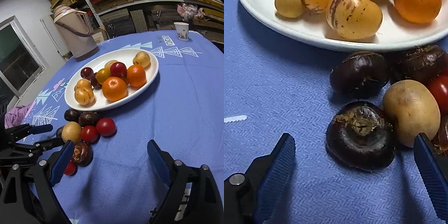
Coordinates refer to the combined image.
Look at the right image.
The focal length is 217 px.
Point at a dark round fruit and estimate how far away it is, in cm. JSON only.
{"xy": [361, 135], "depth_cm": 12.8}
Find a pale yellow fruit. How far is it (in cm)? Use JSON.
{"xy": [411, 111], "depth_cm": 12.3}
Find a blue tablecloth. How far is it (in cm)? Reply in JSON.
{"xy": [284, 88], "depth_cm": 16.1}
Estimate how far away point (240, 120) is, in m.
0.14
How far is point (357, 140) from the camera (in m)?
0.13
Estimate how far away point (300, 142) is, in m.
0.14
